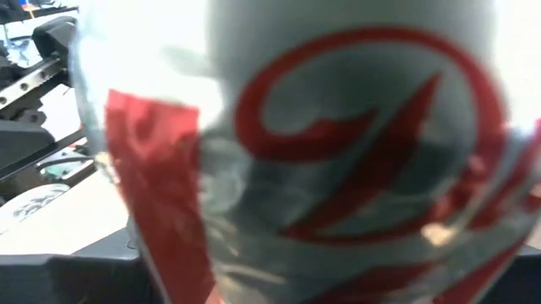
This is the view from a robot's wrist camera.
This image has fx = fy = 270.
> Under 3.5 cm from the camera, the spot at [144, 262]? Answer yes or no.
No
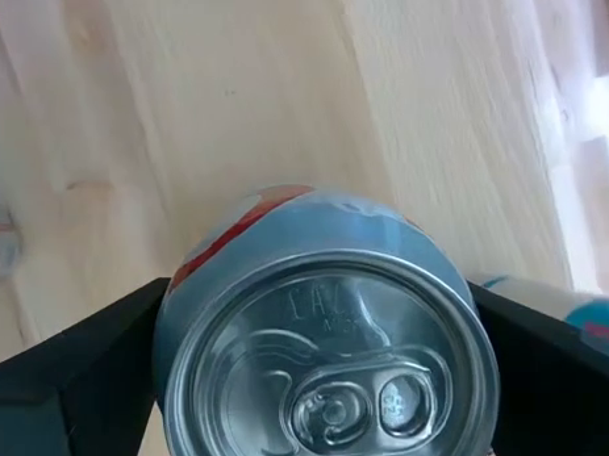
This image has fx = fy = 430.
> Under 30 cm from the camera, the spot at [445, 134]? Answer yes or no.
Yes
